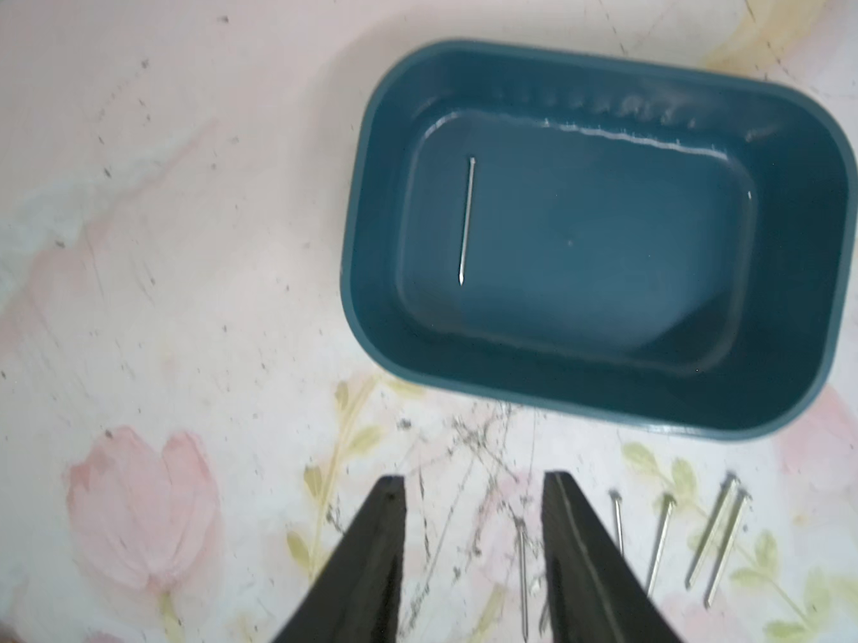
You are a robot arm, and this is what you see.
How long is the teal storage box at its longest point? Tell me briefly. Roughly 9.6 inches at its longest.
